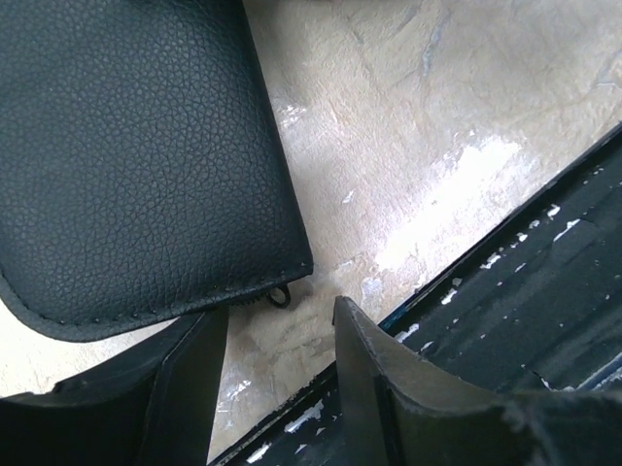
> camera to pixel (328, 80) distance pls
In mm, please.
about 141 millimeters
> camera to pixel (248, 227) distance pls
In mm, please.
about 123 millimeters
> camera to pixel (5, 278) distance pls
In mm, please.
about 119 millimeters
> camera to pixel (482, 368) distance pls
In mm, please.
about 152 millimeters
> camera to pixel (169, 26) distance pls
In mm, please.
about 114 millimeters
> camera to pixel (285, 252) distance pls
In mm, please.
about 127 millimeters
